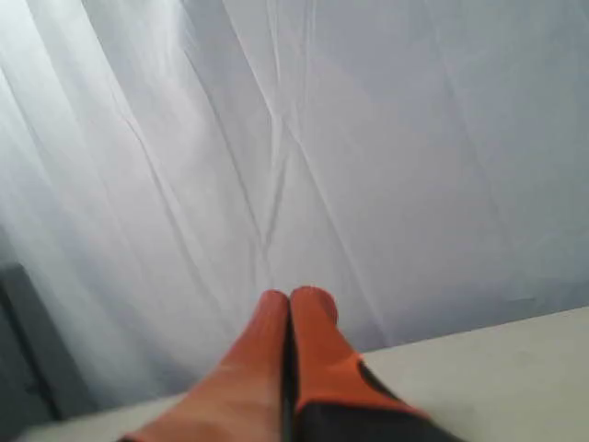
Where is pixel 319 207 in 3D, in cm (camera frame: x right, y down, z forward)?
(4.3, 1.0, 72.4)

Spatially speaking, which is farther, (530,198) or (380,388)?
(530,198)

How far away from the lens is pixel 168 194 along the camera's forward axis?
0.814m

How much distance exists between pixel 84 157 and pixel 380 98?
0.563 m

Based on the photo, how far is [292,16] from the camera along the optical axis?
0.672 metres

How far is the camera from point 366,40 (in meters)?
0.645

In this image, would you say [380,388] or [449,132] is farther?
[449,132]

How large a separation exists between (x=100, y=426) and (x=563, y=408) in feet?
2.586

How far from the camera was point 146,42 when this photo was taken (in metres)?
0.767

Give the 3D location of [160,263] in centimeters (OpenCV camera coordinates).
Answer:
(-24.9, 11.7, 85.5)

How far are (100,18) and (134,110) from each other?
6.45 inches

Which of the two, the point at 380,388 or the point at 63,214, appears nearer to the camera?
the point at 380,388

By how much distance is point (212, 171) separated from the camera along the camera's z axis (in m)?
0.774

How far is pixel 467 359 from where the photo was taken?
2.005ft

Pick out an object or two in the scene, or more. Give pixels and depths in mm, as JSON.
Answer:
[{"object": "white cloth backdrop", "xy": [386, 138], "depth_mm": 666}]

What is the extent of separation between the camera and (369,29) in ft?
2.104

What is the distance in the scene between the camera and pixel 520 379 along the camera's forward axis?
531mm

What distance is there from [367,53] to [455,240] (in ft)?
0.980
